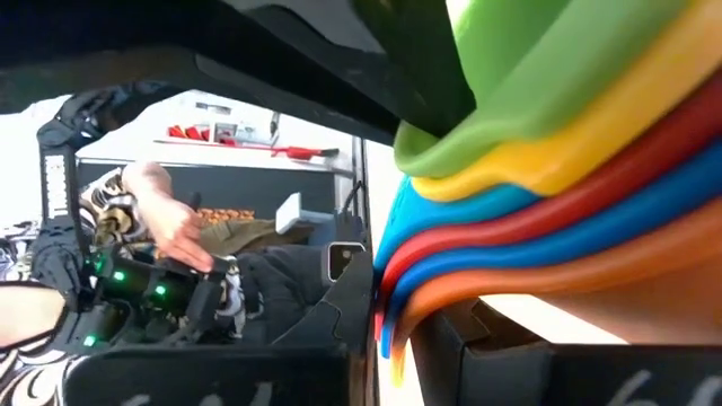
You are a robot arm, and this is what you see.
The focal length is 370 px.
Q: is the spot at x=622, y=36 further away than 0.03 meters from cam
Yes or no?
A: Yes.
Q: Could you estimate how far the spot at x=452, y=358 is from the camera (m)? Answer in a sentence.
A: The estimated depth of the spot at x=452, y=358 from the camera is 0.069 meters.
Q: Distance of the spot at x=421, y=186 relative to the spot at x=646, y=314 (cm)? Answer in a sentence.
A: The distance of the spot at x=646, y=314 from the spot at x=421, y=186 is about 5.5 centimeters.
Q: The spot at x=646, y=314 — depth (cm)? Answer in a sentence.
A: Seen from the camera, the spot at x=646, y=314 lies at a depth of 7.7 centimeters.
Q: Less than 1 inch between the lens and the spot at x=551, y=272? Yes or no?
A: No.
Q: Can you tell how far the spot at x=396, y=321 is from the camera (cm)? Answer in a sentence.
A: The spot at x=396, y=321 lies at roughly 9.3 centimeters from the camera.
